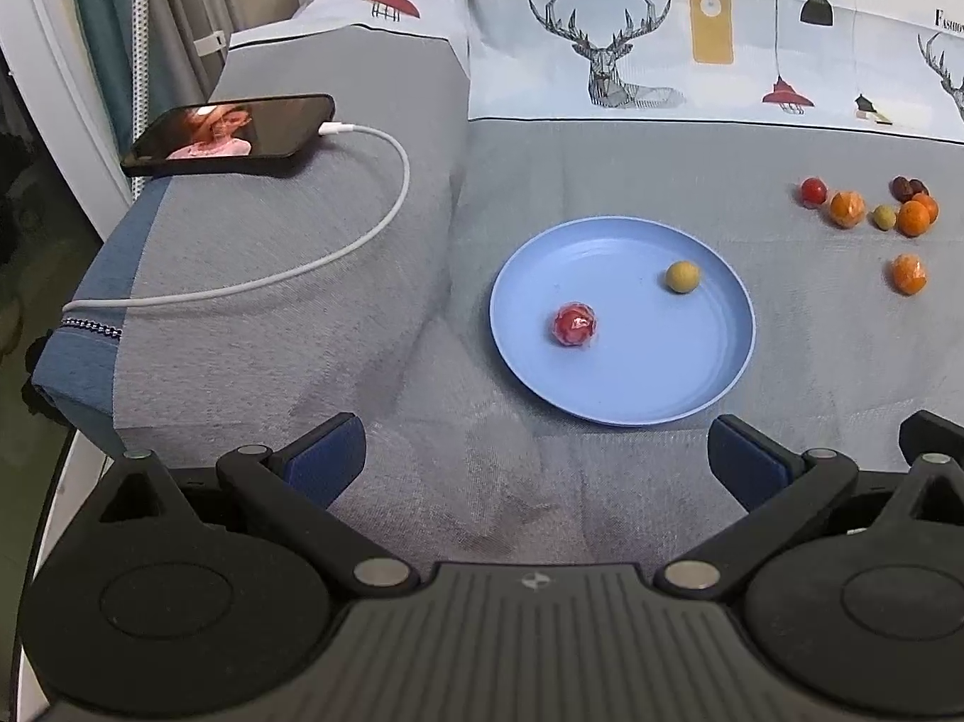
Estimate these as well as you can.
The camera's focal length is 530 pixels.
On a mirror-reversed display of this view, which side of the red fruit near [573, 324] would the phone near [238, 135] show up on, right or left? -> right
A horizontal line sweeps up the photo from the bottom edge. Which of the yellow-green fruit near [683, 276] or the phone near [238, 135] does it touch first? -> the yellow-green fruit
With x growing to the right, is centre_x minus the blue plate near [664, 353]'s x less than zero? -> yes
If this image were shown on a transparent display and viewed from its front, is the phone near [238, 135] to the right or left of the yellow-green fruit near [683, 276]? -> left
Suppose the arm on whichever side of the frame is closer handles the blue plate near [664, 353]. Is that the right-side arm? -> yes
